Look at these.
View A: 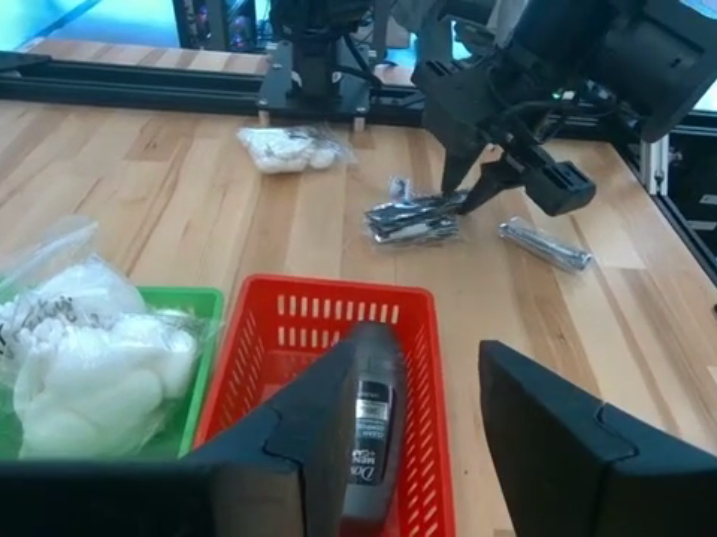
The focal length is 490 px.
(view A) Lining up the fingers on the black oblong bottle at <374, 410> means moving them 14 millimetres to the left and 99 millimetres down.
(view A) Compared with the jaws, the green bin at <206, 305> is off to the left.
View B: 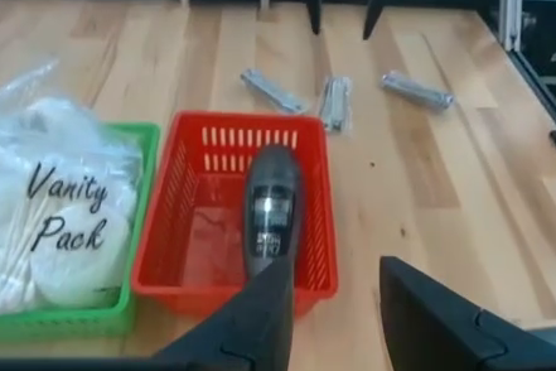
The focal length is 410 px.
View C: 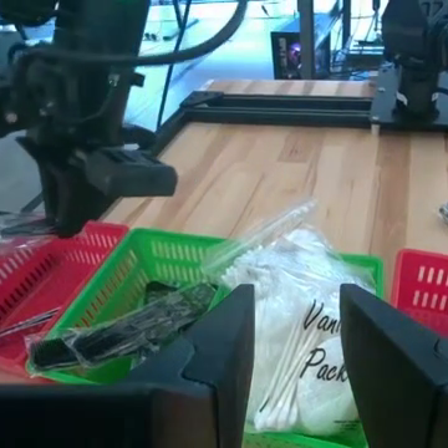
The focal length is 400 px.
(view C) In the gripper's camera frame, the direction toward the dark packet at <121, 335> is down.
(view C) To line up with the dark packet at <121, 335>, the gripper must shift left.
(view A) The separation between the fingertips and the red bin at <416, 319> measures 186 millimetres.
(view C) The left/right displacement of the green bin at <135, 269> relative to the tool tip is 134 millimetres to the left.
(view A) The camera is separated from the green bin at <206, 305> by 278 millimetres.
